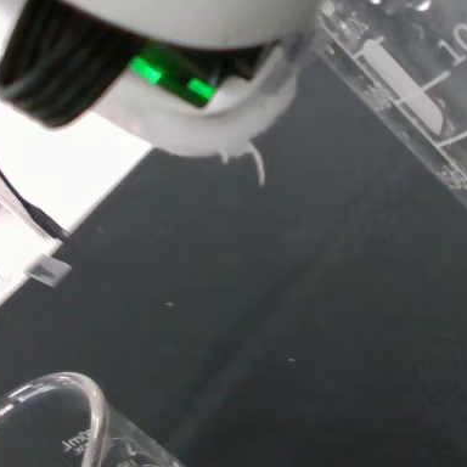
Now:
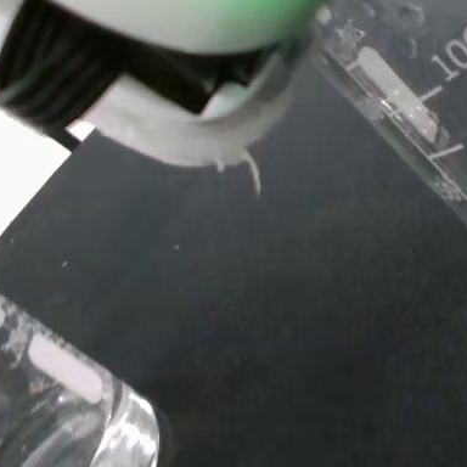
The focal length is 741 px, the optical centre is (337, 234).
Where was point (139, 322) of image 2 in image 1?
[257, 433]
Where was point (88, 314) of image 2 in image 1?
[202, 389]
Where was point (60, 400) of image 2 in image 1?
out of view
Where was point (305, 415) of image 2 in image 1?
out of view
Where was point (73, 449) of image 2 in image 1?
out of view
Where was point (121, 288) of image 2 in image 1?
[234, 377]
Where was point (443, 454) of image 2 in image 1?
out of view
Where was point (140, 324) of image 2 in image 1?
[258, 434]
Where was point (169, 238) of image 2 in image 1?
[282, 341]
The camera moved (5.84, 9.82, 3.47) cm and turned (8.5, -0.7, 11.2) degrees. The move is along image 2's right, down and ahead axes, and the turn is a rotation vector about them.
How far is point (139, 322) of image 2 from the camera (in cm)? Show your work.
In image 1: (257, 433)
Lens distortion: small
Corrected for the turn = (257, 433) rotated by (-8.5, 0.7, -11.2) degrees = (315, 568)
Shift in y = 568 - 322 = 246 px
Pixels from centre = 568 - 234 = 334 px
Depth = (focal length * move down - pixels from centre * move ahead) / shift = (741 * 9.82 - 334 * 3.47) / 246 = (7276.62 - 1158.98) / 246 = 6117.64 / 246 = 24.9 cm
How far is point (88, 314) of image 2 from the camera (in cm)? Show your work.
In image 1: (202, 389)
Lens distortion: small
Corrected for the turn = (202, 389) rotated by (-8.5, 0.7, -11.2) degrees = (250, 531)
Shift in y = 531 - 314 = 217 px
Pixels from centre = 531 - 234 = 297 px
Depth = (focal length * move down - pixels from centre * move ahead) / shift = (741 * 9.82 - 297 * 3.47) / 217 = (7276.62 - 1030.59) / 217 = 6246.03 / 217 = 28.8 cm
